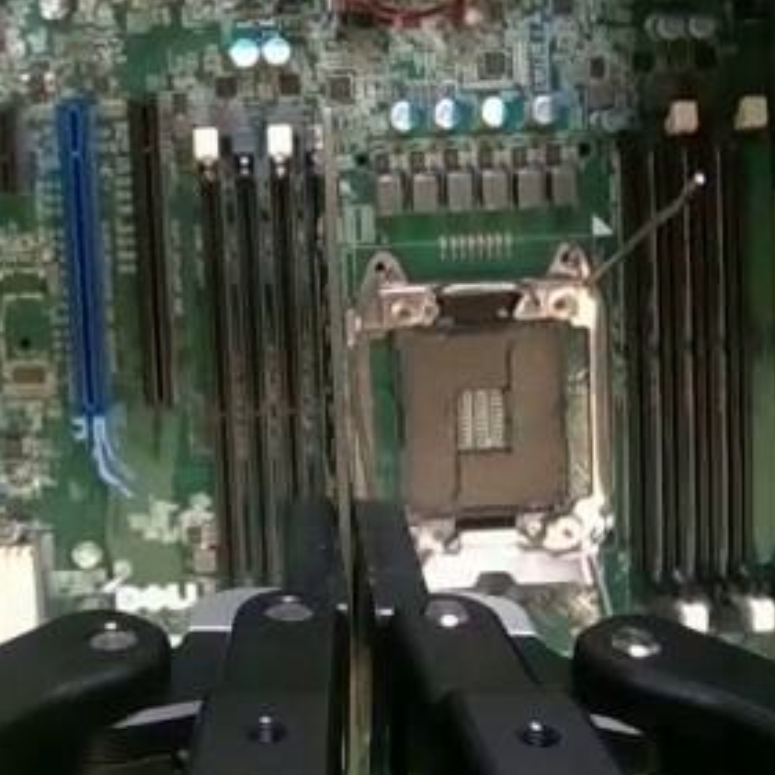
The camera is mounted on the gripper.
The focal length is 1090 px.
width (the square processor socket) ... 5 centimeters
